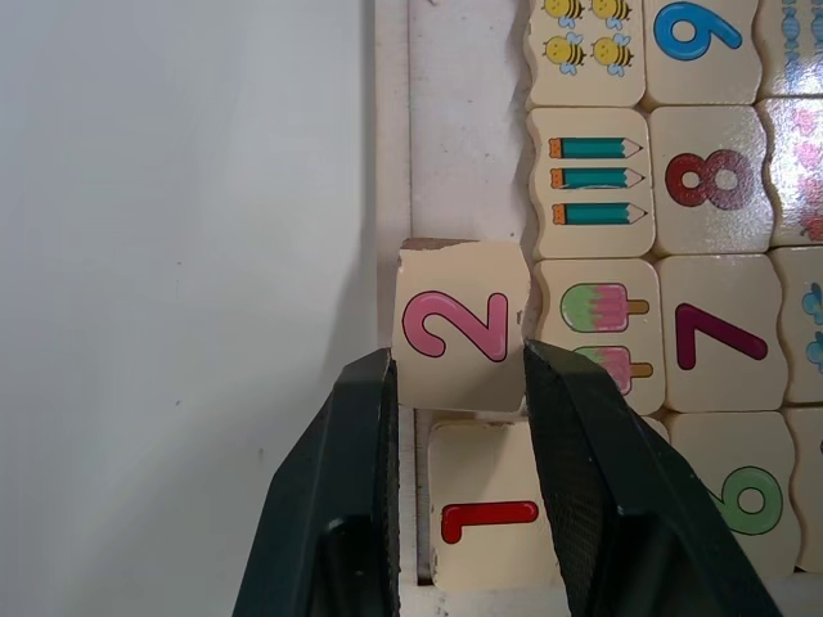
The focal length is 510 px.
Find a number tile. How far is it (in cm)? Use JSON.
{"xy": [461, 296], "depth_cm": 9.9}
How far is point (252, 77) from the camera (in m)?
0.122
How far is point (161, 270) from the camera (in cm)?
11.7
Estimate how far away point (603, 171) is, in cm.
11.6
